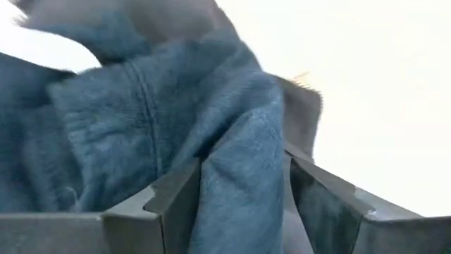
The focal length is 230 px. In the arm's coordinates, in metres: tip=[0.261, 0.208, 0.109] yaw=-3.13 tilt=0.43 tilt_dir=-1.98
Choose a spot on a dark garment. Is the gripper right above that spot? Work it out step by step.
Dark garment: at (243, 184)
Where the gripper would land: (248, 169)
Error right in the image ≈ -0.006 m
Error up in the image ≈ -0.004 m
Image right, in the arm's axes = (cos(yaw), sin(yaw)) = (cos(-3.13), sin(-3.13)) = (-1.000, -0.012)
Image up, in the arm's axes = (-sin(yaw), cos(yaw)) = (0.012, -1.000)
Move = error right × image right + error up × image up = -0.006 × (-1.000, -0.012) + (-0.004) × (0.012, -1.000) = (0.006, 0.004) m
New position = tip + move = (0.261, 0.208) + (0.006, 0.004) = (0.267, 0.212) m
Distance to move = √(0.006² + 0.004²) = 0.007 m
Lined up (within 0.02 m)? 0.007 < 0.02, so yes
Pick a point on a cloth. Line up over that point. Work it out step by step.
Cloth: at (141, 127)
Where the gripper would land: (248, 169)
Error right in the image ≈ -0.049 m
Error up in the image ≈ 0.020 m
Image right, in the arm's axes = (cos(yaw), sin(yaw)) = (cos(-3.13), sin(-3.13)) = (-1.000, -0.012)
Image up, in the arm's axes = (-sin(yaw), cos(yaw)) = (0.012, -1.000)
Move = error right × image right + error up × image up = -0.049 × (-1.000, -0.012) + 0.020 × (0.012, -1.000) = (0.049, -0.019) m
New position = tip + move = (0.261, 0.208) + (0.049, -0.019) = (0.310, 0.189) m
Distance to move = √(0.049² + (-0.019)²) = 0.053 m
Lined up before moving (within 0.02 m)? 0.053 ≥ 0.02, so no
